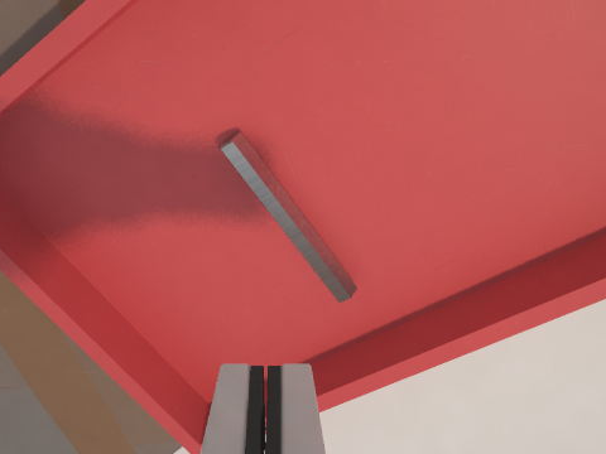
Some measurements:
Prompt: Q: distance between the tray @ <375, 143> and the point at <162, 192> in centimetres?
Response: Roughly 7.0 centimeters.

Prompt: Q: distance between the point at <601, 291> and the point at <438, 19> in centimetres?
Response: Roughly 8.7 centimeters.

Prompt: Q: distance between the point at <357, 384> and the point at <559, 415> in centimetres?
Response: Roughly 8.0 centimeters.

Prompt: Q: distance between the point at <283, 62> and the point at <273, 201> in centimetres?
Response: Roughly 4.1 centimeters.

